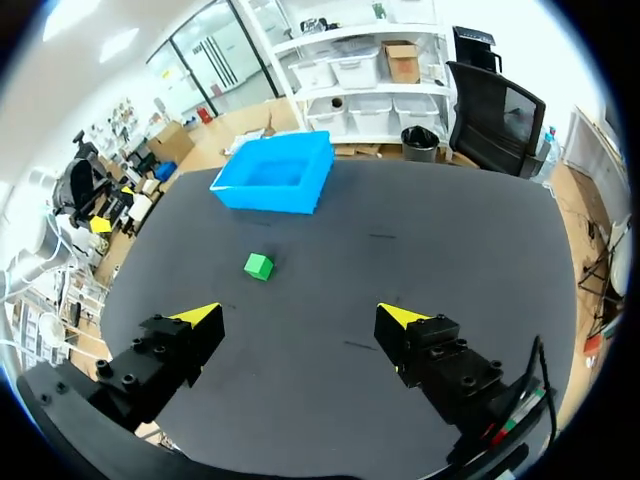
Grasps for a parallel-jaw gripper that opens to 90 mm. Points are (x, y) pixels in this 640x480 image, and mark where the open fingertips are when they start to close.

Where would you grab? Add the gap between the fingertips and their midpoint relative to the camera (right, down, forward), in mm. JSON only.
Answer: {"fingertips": [[252, 288], [271, 250]], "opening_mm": 69, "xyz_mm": [-74, 56, 328]}

